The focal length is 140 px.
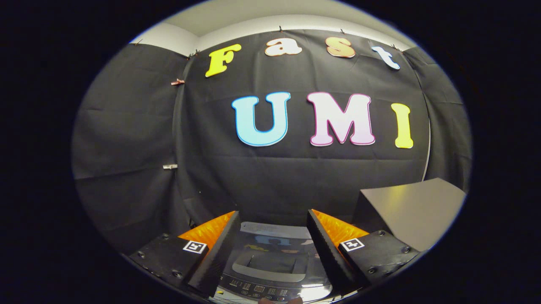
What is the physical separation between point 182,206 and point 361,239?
114.7 cm

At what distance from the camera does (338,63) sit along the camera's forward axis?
1.806 feet

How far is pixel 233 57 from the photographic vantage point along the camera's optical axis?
683 millimetres

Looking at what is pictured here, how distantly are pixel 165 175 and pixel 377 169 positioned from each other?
132.8cm

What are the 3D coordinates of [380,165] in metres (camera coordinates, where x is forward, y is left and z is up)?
(0.582, -0.568, -0.046)

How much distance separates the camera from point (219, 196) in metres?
0.820

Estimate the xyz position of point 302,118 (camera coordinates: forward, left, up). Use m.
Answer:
(0.650, -0.138, 0.223)

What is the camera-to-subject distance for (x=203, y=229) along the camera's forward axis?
0.316 feet

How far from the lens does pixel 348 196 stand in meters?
0.642

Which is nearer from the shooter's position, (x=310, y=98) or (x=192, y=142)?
(x=310, y=98)

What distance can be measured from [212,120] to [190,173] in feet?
1.467

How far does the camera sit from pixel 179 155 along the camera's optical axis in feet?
2.717

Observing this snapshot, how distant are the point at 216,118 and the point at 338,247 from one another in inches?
33.79

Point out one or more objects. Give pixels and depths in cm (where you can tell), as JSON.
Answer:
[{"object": "recessed handle", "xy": [270, 265]}, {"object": "control panel", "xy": [262, 290]}, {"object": "black cloth wall", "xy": [253, 169], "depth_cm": 73.5}]

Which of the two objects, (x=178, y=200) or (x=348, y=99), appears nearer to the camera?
(x=348, y=99)

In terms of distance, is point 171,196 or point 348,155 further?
point 171,196

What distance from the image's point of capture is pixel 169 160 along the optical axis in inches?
30.91

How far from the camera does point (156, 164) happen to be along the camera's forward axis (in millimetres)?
685
